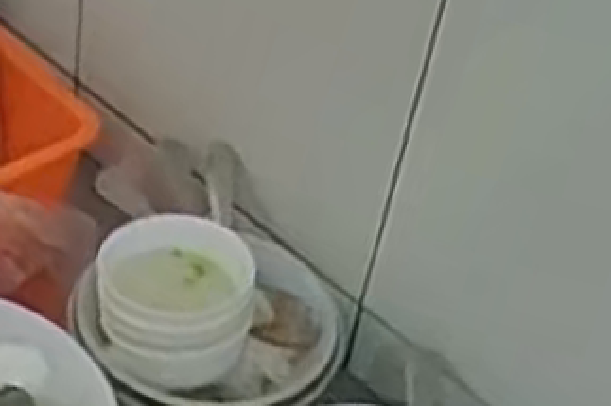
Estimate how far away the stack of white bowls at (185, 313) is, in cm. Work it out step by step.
Edges: (176, 214), (176, 390)
Actual size ~ 10.8 cm
Size in the image = 390 - 214 = 176 px
Focal length ~ 1340 px
Distance = focal length * actual size / size in the image = 1340 * 10.8 / 176 = 82.2 cm
